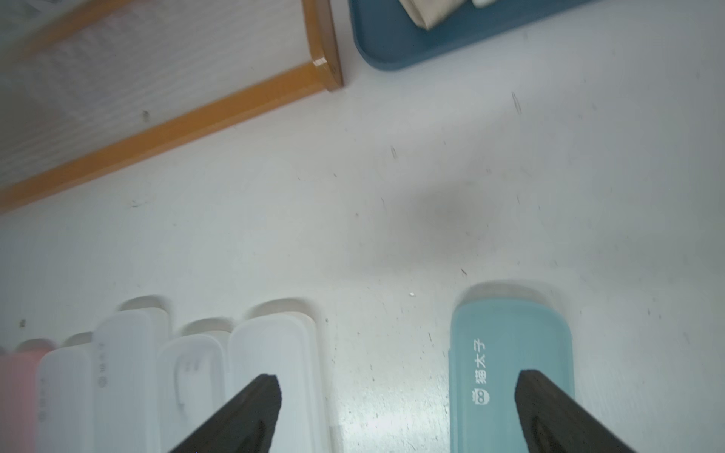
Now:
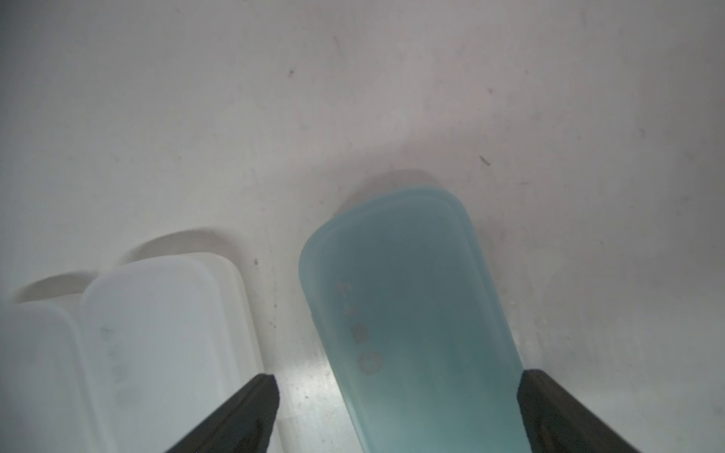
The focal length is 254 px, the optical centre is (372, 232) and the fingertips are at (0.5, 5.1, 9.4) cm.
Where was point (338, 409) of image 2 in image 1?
[370, 423]
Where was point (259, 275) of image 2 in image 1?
[328, 328]
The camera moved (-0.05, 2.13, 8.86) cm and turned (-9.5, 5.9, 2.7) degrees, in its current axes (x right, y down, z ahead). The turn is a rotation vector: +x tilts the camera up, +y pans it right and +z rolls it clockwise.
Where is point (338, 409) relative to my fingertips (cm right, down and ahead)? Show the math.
Same point in image 1: (370, 423)
Lens distortion: small, but non-square pixels can throw off triangulation
Estimated depth ~ 12.5 cm
Right of the camera ~ -1.7 cm
Down from the camera ~ 8.1 cm
From the fingertips = (right, down, depth) - fingertips = (-1.7, 8.1, 12.5) - (0.5, 5.1, 9.4) = (-2.2, 3.0, 3.1) cm
Would closing now pinch that exact spot? no
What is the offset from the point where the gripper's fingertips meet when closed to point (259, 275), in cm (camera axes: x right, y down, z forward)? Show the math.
Same point in image 1: (328, 328)
Lens distortion: small
Corrected for the turn = (328, 328) rotated by (9.5, -5.9, -2.7) degrees = (307, 286)
Parallax in x = 307 - 259 = 48 px
Pixels from centre = 307 - 372 = -65 px
Depth = (focal length * move right - pixels from centre * move ahead) / parallax = (254 * (-0.05) - (-65) * 8.86) / 48 = (-12.7 - (-575.9)) / 48 = 563.2 / 48 = 11.7 cm
Right of the camera ~ -5.2 cm
Down from the camera ~ 1.8 cm
From the fingertips = (right, down, depth) - fingertips = (-5.2, 1.8, 11.7) - (0.5, 5.1, 9.4) = (-5.7, -3.3, 2.3) cm
Would closing now pinch that exact spot? no
